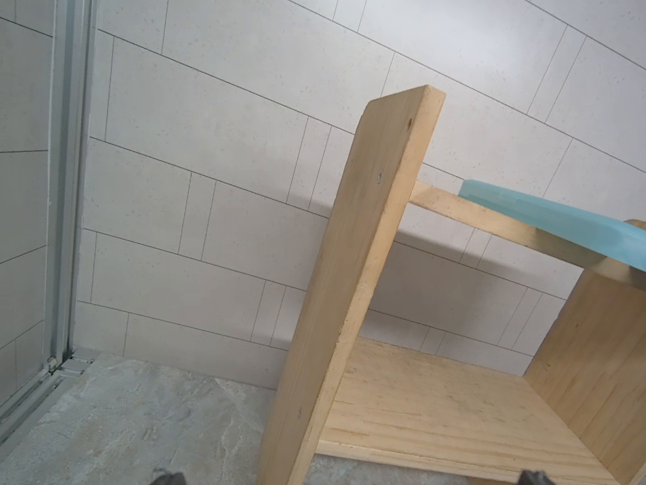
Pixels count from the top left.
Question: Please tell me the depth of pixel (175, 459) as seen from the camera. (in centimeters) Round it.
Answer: 47 cm

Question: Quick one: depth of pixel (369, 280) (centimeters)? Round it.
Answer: 25 cm

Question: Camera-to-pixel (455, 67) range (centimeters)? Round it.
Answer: 55 cm

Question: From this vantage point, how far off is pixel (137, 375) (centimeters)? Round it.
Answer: 58 cm

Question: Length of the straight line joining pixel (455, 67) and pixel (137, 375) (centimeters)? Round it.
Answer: 67 cm

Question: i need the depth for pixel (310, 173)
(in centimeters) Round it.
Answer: 58 cm

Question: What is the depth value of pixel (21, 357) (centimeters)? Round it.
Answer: 54 cm

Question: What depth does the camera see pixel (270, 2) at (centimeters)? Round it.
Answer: 52 cm

